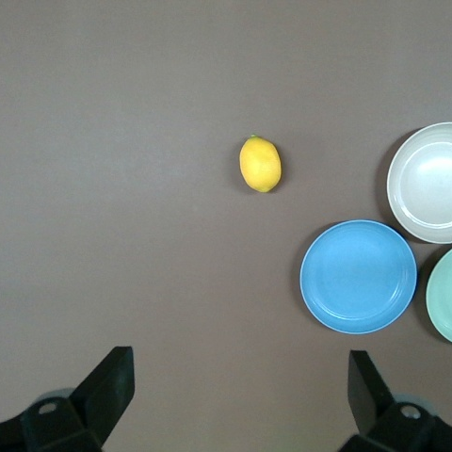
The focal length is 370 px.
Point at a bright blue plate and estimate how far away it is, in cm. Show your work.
Pixel: (359, 267)
Edge pixels: (300, 277), (415, 277)
Size in the image = 415 - 300 = 115 px
Physical size ≈ 19.4 cm
Distance = focal length × physical size / size in the image = 370 × 19.4 / 115 = 62.4 cm
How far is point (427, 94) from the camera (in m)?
0.60
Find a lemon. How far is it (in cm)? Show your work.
Pixel: (258, 159)
Edge pixels: (260, 137), (260, 191)
Size in the image = 191 - 137 = 54 px
Physical size ≈ 8.3 cm
Distance = focal length × physical size / size in the image = 370 × 8.3 / 54 = 56.9 cm
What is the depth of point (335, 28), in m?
0.59
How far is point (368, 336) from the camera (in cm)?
65.4
